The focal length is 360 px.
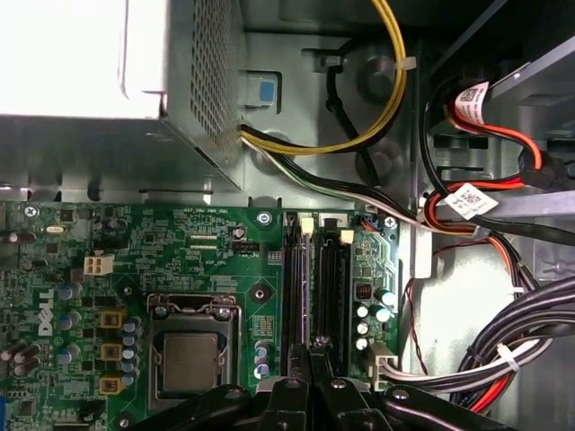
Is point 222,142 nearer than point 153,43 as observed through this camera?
No

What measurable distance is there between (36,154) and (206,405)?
88 mm

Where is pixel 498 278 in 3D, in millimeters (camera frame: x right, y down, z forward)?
(135, 37, 224)

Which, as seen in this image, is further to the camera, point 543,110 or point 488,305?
point 488,305

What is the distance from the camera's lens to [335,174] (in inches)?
8.53

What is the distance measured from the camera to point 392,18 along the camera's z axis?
138 millimetres

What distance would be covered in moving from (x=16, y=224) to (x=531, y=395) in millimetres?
333

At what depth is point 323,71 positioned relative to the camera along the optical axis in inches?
8.59

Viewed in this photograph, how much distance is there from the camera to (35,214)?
0.200 metres

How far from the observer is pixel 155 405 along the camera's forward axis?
197mm

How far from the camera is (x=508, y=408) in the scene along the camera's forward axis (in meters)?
0.227

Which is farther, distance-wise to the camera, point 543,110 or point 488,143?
point 488,143

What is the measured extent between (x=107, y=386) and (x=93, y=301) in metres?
0.048

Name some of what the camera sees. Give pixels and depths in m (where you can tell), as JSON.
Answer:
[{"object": "black memory slot rails", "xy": [331, 269], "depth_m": 0.194}, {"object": "yellow cable", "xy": [401, 82]}, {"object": "processor socket", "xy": [191, 360], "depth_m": 0.197}]

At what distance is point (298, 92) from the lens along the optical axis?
218mm

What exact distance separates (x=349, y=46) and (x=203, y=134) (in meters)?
0.157

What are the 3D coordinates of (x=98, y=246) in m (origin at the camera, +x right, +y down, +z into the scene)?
(-0.107, 0.015, 0.201)

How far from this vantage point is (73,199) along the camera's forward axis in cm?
21.0
